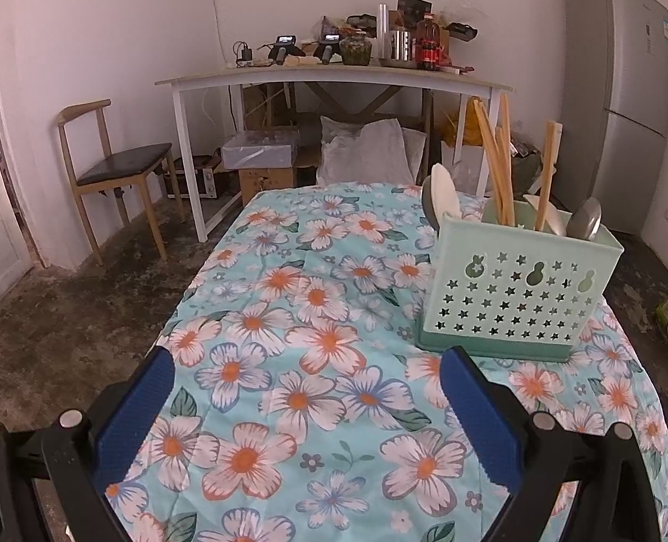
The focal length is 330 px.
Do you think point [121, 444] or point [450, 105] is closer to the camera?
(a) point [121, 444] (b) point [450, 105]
a
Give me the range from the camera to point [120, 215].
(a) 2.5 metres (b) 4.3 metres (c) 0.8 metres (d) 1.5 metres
d
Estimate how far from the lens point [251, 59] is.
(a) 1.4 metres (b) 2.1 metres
a
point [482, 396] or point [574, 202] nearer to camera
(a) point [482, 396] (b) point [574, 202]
a
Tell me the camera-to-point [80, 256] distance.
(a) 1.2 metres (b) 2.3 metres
a
